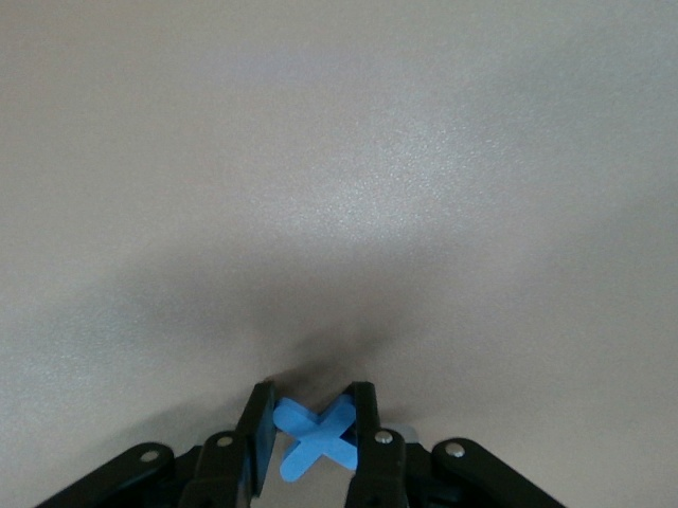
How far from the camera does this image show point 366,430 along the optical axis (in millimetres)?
123

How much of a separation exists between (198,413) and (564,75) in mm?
185

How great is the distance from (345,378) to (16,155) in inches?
5.75

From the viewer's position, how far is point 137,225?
150 mm

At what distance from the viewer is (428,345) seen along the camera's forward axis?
153mm

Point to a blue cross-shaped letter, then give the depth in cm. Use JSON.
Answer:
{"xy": [324, 434], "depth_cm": 14.7}

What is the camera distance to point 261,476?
134mm

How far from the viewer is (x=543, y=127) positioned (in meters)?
0.15

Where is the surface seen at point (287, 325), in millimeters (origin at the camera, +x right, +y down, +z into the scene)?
(-20, 26, 152)

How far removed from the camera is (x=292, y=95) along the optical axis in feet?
0.49

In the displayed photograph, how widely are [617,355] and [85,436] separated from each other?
0.20 m

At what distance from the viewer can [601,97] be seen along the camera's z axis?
150 millimetres

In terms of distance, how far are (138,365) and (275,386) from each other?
52mm

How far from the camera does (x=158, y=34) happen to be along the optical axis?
0.482 ft

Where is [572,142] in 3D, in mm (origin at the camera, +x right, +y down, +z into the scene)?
(86, -42, 150)
